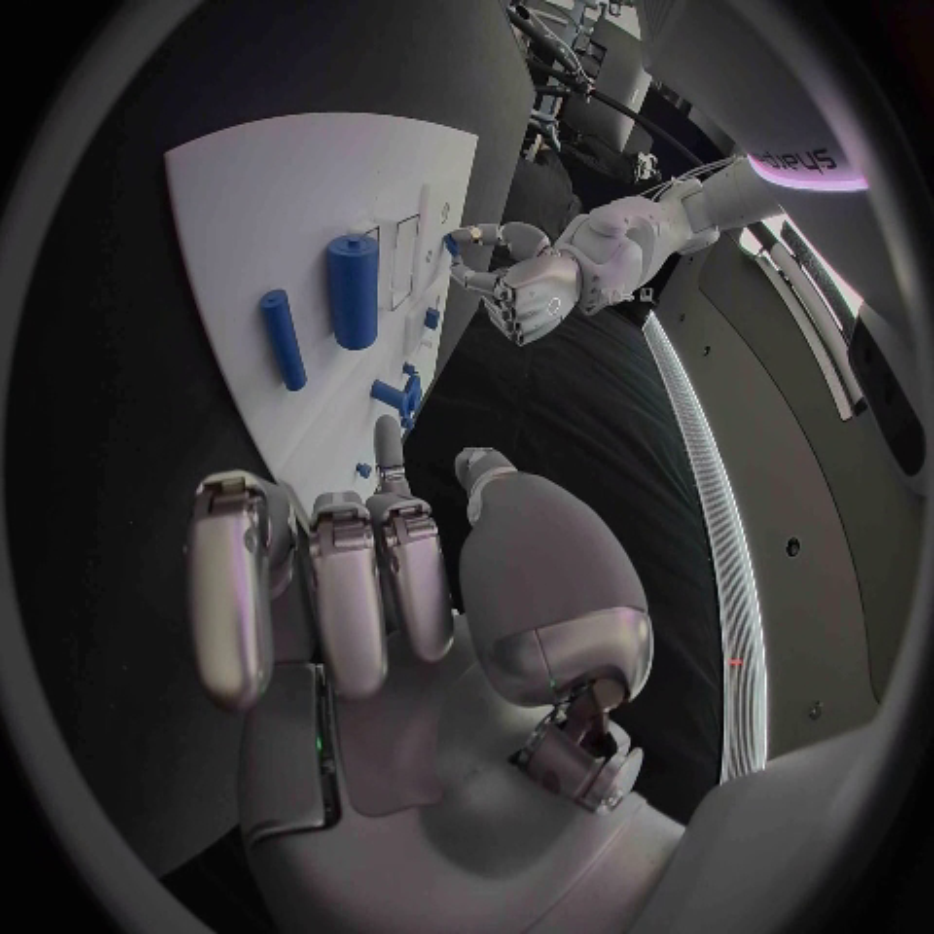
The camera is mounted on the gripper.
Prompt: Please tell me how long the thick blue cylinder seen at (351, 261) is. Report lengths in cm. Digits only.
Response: 6.1

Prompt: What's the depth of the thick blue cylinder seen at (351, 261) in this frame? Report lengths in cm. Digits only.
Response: 12.8

